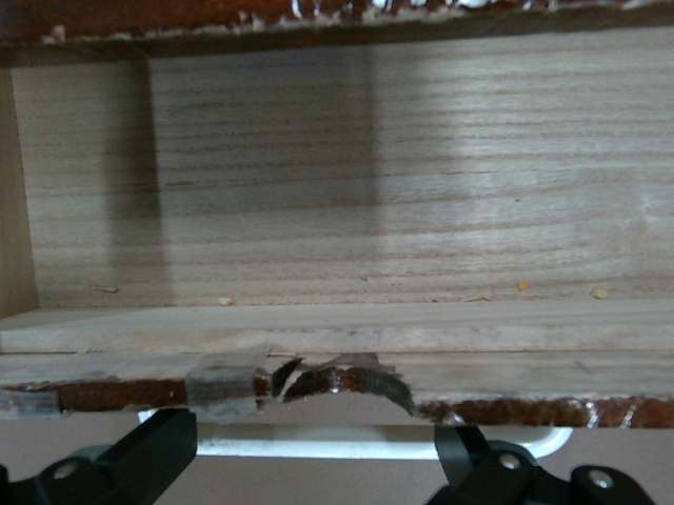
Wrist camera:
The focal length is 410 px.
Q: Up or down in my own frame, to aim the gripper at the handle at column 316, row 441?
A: down
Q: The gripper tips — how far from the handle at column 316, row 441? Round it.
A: approx 0.03 metres
